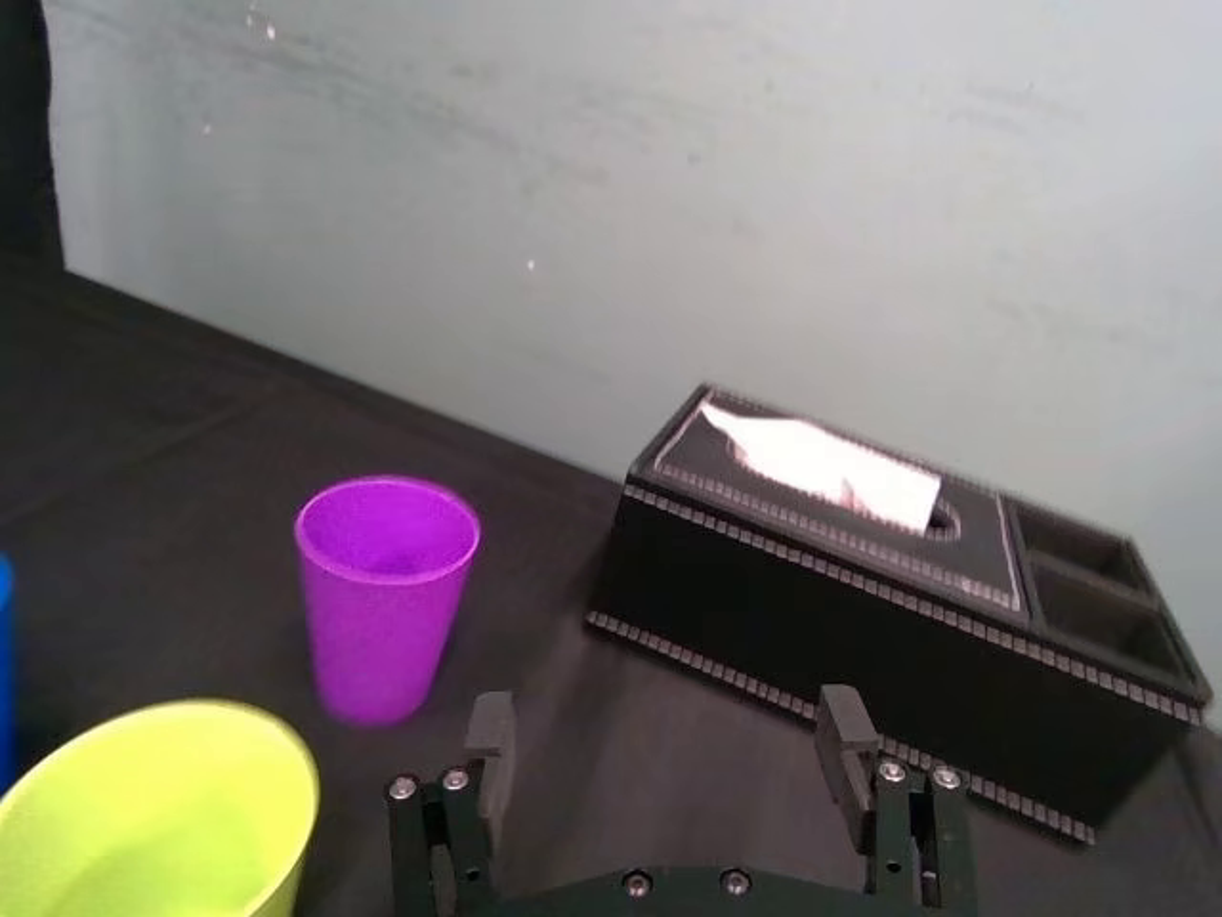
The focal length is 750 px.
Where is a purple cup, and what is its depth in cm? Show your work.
Position in the image: (388, 545)
Endpoints: (328, 709), (405, 478)
Apparent size = √((405 - 328)² + (709 - 478)²) = 243 px
Actual size ≈ 9.3 cm
Depth = focal length · actual size / apparent size = 750 · 9.3 / 243 = 28.7 cm
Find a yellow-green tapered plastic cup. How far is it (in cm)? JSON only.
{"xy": [176, 810], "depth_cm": 19.4}
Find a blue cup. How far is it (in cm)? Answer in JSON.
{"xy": [6, 572], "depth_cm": 21.2}
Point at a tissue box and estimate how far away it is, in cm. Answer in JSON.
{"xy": [1007, 640], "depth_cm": 29.1}
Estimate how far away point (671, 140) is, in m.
0.644
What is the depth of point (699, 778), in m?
0.309
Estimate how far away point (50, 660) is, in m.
0.284
